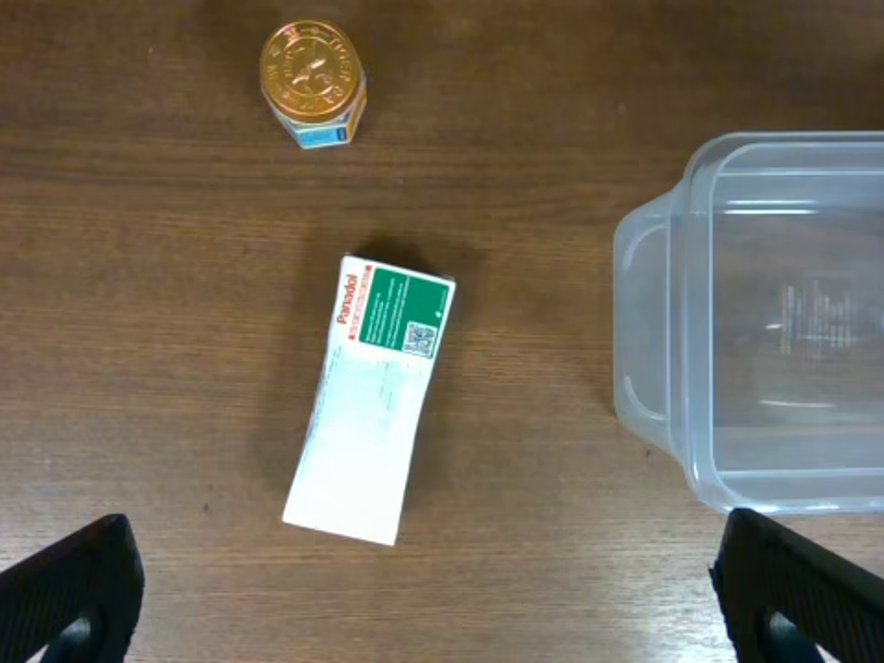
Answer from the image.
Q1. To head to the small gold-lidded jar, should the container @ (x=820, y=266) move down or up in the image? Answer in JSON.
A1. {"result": "up"}

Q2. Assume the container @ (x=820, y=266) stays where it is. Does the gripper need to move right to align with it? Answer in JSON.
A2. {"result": true}

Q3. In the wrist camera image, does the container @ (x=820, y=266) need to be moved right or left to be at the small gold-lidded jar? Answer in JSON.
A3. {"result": "left"}

